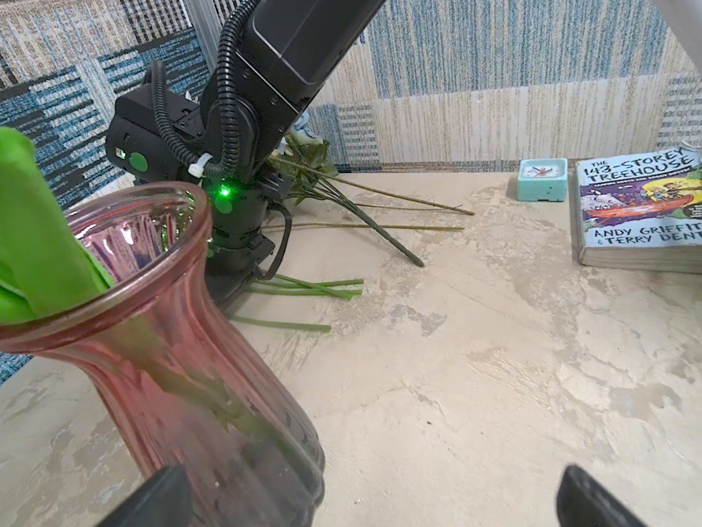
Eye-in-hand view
distance camera to the spot at (381,292): 0.442 m
the spot at (500,63) → the spot at (323,343) length: 0.462 m
the spot at (594,340) compared to the spot at (49,269), nearer: the spot at (49,269)
depth reading for the spot at (323,343): 0.400 m
